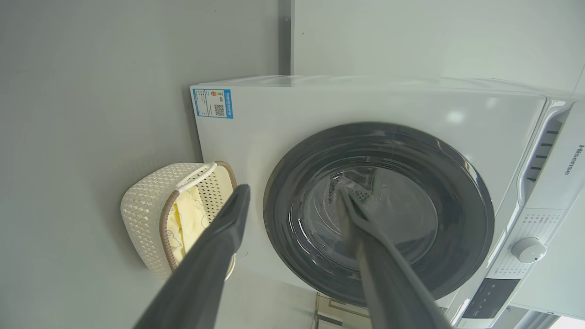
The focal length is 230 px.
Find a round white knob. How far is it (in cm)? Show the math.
Location: (529, 249)
Edges: (518, 259), (538, 240)
Size in pixels = √((538 − 518)² + (259 − 240)²) = 28 px
Physical size ≈ 5.2 cm
Distance = focal length × physical size ÷ size in pixels = 230 × 5.2 ÷ 28 = 42.7 cm
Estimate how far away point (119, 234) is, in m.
0.447
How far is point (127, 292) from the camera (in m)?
0.475
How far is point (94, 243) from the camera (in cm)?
40.0
